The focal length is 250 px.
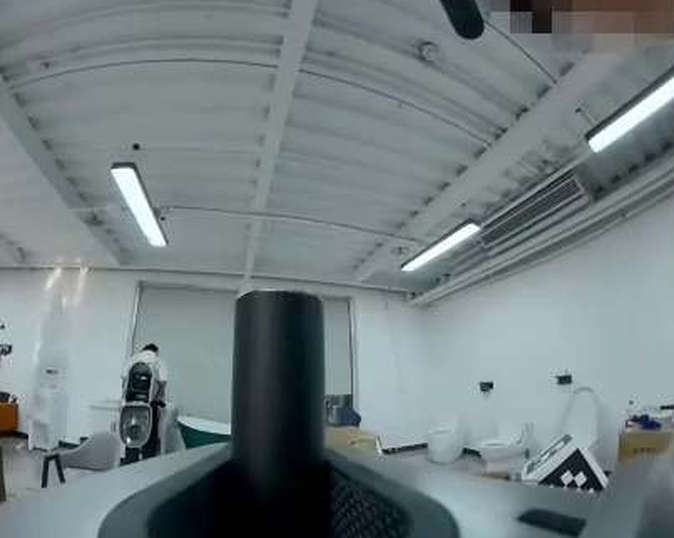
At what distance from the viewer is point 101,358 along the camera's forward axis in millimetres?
2262

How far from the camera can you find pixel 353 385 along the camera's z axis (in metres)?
3.719

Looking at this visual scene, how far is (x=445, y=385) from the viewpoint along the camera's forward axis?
3.943 metres

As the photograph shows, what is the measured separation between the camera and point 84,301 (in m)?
2.446

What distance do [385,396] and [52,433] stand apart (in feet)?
15.927

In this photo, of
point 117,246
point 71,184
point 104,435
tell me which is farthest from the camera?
point 117,246

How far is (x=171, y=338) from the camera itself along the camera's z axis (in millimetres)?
2916

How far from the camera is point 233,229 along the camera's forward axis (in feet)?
9.196

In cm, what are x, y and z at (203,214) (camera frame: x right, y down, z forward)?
(-139.0, -63.0, 247.1)

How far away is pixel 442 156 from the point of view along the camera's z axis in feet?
7.005

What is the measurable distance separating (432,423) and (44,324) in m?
6.327

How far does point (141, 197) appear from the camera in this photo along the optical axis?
162.2cm

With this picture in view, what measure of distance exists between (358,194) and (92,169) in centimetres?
247.8

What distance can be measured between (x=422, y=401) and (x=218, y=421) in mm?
3309

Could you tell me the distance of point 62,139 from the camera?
1201 mm

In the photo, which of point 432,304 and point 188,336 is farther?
point 432,304

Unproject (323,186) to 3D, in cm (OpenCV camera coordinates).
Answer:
(-10.7, -77.6, 239.3)

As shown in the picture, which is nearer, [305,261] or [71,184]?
[71,184]

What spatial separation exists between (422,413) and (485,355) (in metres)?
1.430

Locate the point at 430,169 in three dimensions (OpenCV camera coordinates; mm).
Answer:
(843, -886, 2274)

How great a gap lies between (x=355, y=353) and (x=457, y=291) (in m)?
1.920

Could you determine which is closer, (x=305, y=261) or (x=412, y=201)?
(x=412, y=201)

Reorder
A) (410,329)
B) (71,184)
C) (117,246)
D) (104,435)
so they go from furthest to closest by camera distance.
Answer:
1. (410,329)
2. (117,246)
3. (71,184)
4. (104,435)
